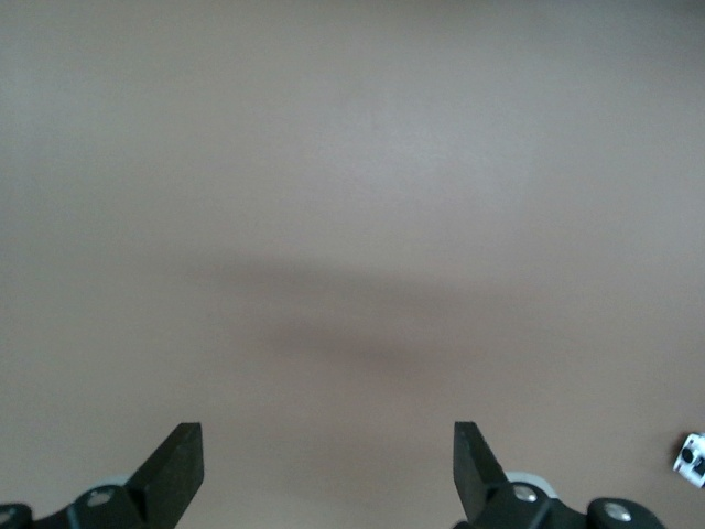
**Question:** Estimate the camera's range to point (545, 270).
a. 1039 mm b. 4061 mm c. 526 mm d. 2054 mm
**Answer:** c.

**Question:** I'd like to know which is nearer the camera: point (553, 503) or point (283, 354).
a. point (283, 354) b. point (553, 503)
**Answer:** b.

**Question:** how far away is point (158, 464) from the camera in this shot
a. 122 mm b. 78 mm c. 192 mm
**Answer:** a.

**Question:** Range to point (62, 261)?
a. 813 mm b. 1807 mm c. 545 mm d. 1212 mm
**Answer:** c.

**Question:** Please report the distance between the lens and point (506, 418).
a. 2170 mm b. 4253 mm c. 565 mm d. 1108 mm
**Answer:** c.

